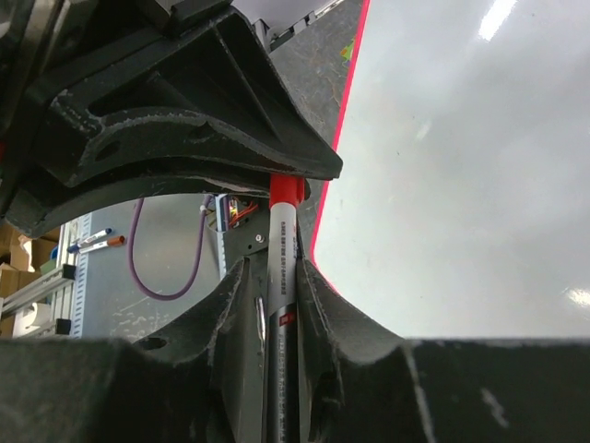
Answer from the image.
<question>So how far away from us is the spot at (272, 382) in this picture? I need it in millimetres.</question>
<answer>107</answer>
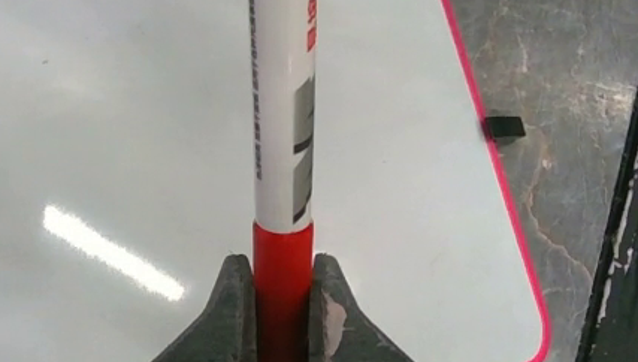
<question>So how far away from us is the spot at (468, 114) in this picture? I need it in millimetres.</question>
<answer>382</answer>
